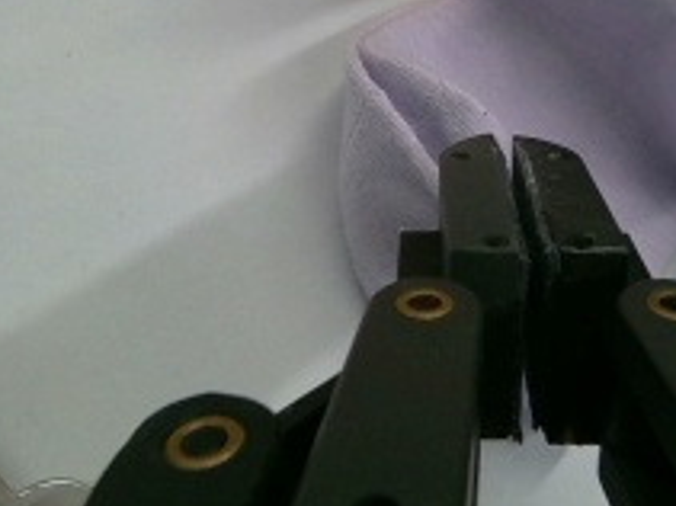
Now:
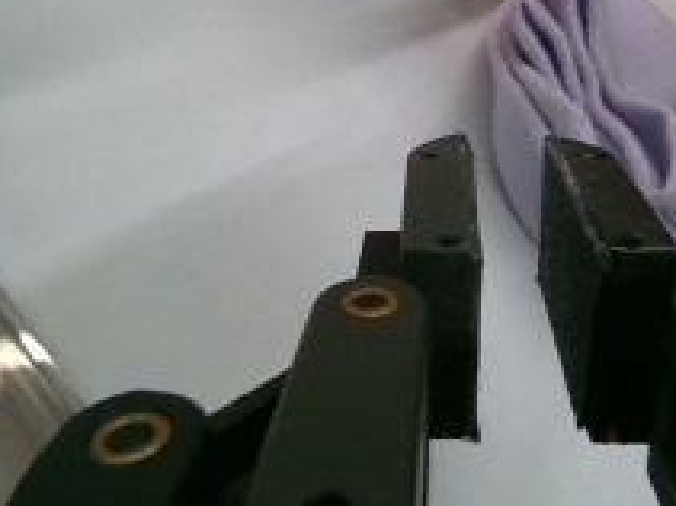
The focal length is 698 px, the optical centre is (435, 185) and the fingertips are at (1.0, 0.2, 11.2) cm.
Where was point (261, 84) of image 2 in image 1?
[174, 57]
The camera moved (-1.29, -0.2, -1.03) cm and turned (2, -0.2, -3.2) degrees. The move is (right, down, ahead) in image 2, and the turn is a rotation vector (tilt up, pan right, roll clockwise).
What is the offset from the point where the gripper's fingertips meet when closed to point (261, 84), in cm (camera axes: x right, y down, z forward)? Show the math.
Match in image 1: (174, 57)
Lens distortion: small
Without the rotation = (174, 57) rotated by (-2, 0.2, 3.2) degrees = (185, 68)
Shift in x = 185 - 261 = -76 px
Pixels from centre = 185 - 435 = -250 px
Depth = (focal length × move right - pixels from centre × move ahead) / shift = (698 × (-1.29) - (-250) × (-1.03)) / (-76) = (-900.42 - 257.5) / (-76) = -1157.92 / (-76) = 15.2 cm
Right of the camera = (x - centre x) × depth / focal length = (261 - 435) × 15.2 / 698 = -3.8 cm
Down from the camera = (y - centre y) × depth / focal length = (84 - 185) × 15.2 / 698 = -2.2 cm
From the fingertips = (right, down, depth) - fingertips = (-3.8, -2.2, 15.2) - (1.0, 0.2, 11.2) = (-4.8, -2.4, 4.0) cm
If I closed now, would that point be between the fingertips? no
